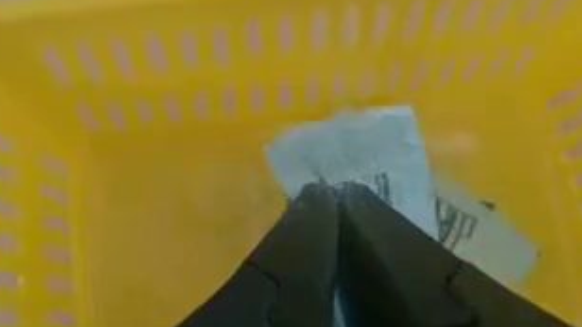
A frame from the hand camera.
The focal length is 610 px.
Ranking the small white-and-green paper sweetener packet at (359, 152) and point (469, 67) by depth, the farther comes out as point (469, 67).
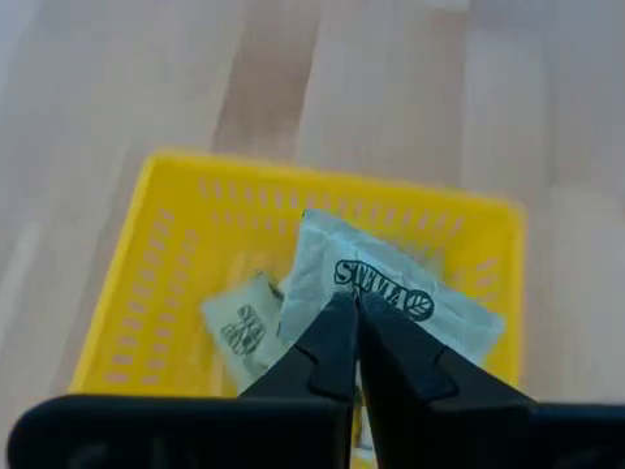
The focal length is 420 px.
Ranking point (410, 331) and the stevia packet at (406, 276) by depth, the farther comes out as the stevia packet at (406, 276).
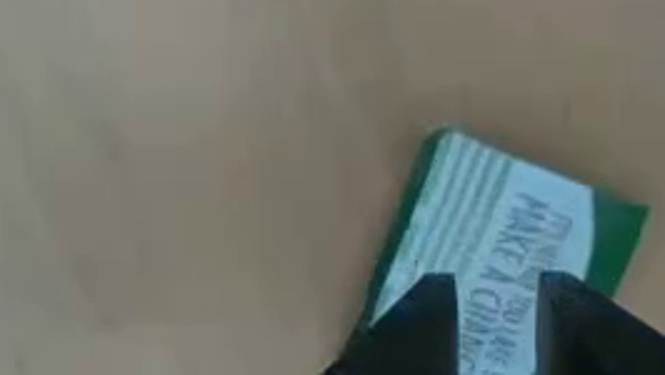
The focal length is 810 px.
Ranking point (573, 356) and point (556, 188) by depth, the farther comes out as point (556, 188).
